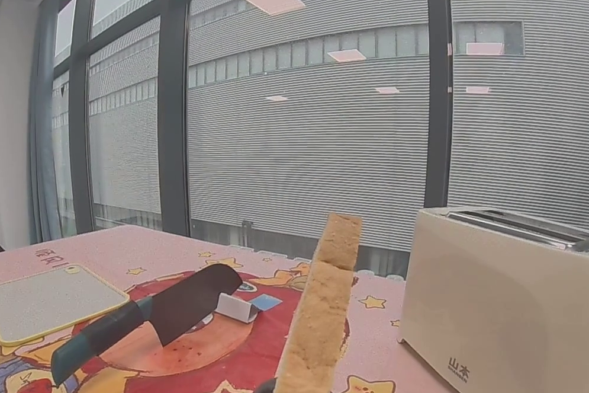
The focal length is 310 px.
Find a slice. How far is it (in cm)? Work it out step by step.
Pixel: (318, 328)
Opposite edges: (290, 326), (344, 340)
Apparent size = √((344 − 290)² + (340 − 326)²) = 56 px
True size ≈ 1.6 cm
Distance = focal length × true size / apparent size = 310 × 1.6 / 56 = 8.9 cm
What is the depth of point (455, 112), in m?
1.028
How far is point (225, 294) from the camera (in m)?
0.404
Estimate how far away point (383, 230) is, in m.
1.278
